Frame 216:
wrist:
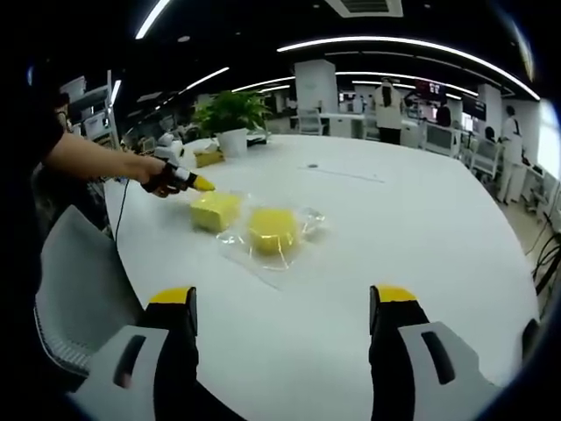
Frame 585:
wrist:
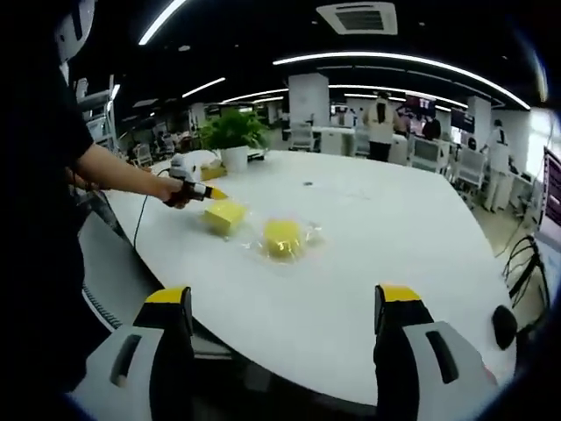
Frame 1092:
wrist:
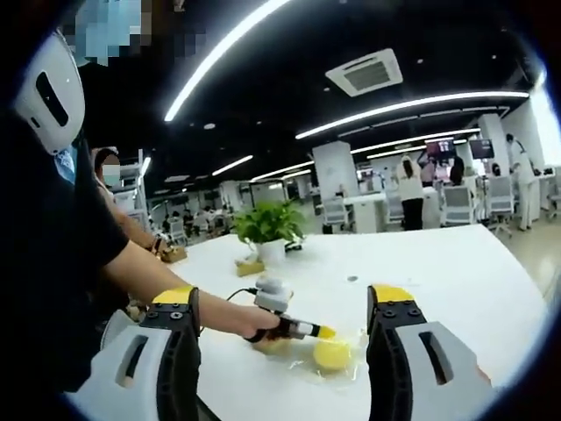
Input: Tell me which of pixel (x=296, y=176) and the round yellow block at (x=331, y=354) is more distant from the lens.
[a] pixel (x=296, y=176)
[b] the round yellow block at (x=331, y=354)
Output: [a]
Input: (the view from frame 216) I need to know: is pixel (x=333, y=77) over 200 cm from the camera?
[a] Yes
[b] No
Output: [a]
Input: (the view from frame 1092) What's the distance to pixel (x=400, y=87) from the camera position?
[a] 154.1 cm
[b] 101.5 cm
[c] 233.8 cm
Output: [c]
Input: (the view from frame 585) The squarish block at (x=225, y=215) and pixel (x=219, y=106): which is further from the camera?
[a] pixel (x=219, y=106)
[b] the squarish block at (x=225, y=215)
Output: [a]
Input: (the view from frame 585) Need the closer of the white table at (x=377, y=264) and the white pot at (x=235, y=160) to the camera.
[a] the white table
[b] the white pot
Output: [a]
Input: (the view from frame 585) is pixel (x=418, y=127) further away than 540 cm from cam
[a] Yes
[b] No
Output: [b]
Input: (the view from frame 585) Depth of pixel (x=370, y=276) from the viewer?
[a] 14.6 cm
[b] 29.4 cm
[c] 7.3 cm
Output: [b]
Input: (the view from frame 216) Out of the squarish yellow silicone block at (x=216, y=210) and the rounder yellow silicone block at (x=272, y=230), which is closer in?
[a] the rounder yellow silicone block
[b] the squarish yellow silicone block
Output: [a]
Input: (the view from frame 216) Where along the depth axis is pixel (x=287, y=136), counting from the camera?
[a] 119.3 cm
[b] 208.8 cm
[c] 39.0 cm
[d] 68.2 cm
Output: [a]
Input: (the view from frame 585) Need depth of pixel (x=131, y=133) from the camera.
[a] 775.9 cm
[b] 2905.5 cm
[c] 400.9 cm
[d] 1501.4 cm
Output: [c]
